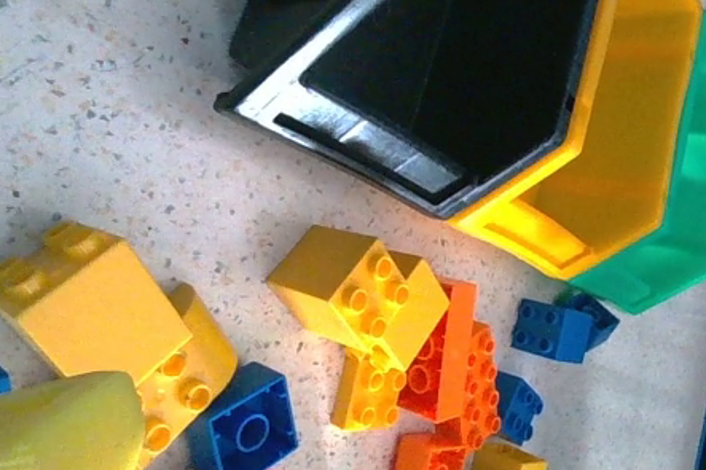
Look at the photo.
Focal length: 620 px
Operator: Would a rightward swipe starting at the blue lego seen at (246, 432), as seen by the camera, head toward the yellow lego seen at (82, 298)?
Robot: no
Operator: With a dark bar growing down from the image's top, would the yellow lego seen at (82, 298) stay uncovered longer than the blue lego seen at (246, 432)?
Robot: no
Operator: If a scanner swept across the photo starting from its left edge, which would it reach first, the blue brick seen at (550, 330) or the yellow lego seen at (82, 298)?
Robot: the yellow lego
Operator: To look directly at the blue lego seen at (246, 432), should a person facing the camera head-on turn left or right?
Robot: right
